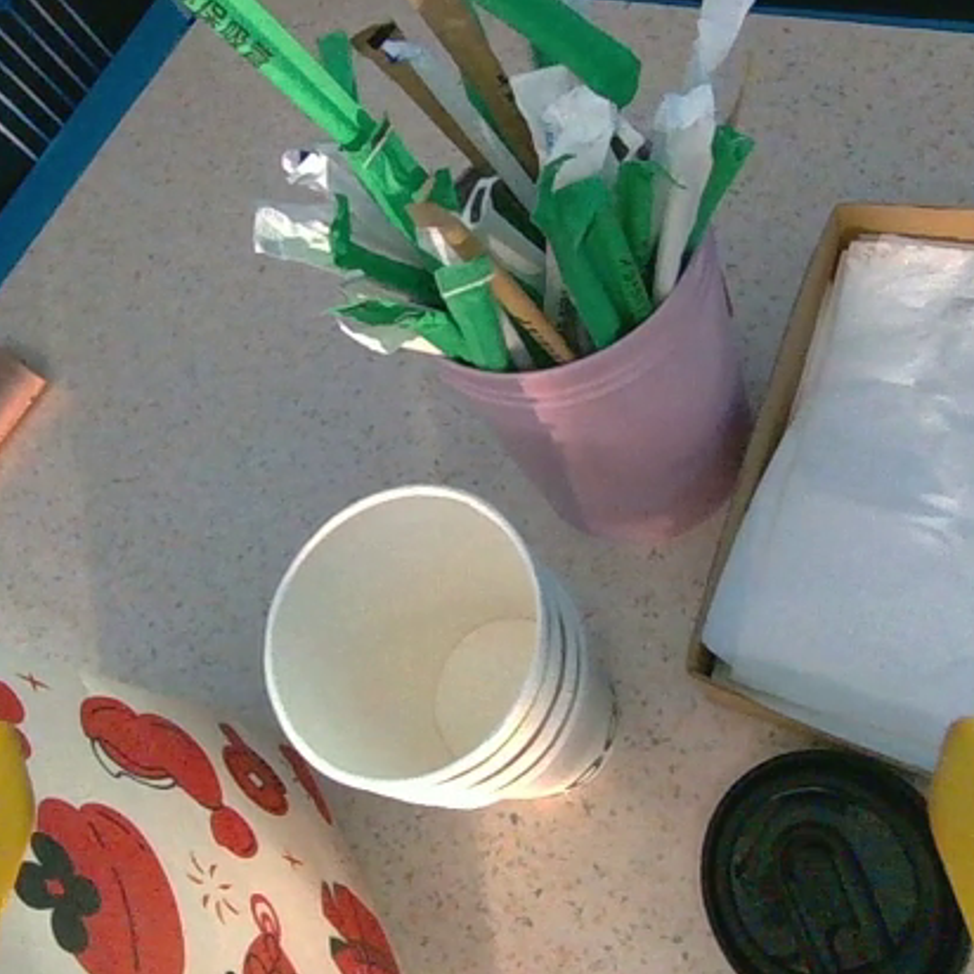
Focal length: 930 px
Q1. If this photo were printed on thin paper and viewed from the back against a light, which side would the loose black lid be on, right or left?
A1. left

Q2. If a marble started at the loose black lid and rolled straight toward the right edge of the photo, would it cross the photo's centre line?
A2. no

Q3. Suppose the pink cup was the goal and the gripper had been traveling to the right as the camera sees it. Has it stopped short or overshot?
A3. stopped short

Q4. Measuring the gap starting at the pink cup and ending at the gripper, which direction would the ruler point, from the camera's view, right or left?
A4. left

